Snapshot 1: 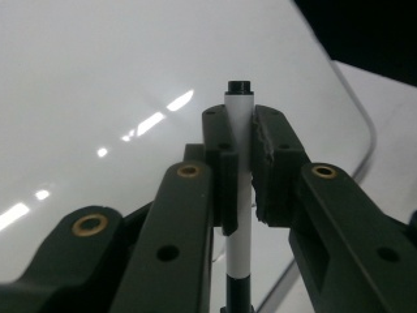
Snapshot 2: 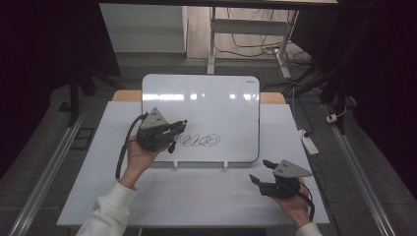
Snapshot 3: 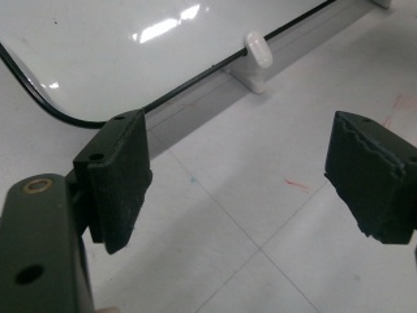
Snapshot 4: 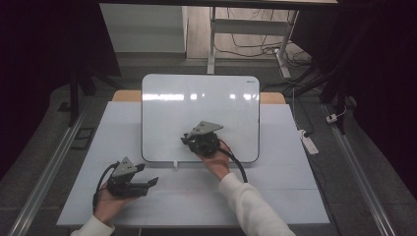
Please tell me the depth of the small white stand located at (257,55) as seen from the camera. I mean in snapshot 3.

164 millimetres from the camera.

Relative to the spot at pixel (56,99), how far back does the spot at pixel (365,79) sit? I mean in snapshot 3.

Around 77 millimetres, I think.

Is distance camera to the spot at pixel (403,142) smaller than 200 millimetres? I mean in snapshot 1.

no

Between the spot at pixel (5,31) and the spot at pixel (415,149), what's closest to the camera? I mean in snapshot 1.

The spot at pixel (5,31) sits closer.

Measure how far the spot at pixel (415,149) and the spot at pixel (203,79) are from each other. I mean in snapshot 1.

I get 303 millimetres.

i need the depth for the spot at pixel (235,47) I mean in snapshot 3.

Looks like 162 millimetres.

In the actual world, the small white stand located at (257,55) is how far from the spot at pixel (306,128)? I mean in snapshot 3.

Looks like 55 millimetres.

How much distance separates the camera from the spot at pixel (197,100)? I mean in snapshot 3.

Roughly 185 millimetres from the viewpoint.

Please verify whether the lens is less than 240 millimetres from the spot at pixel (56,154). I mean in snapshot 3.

yes

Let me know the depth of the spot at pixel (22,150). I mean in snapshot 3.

Somewhere near 162 millimetres.

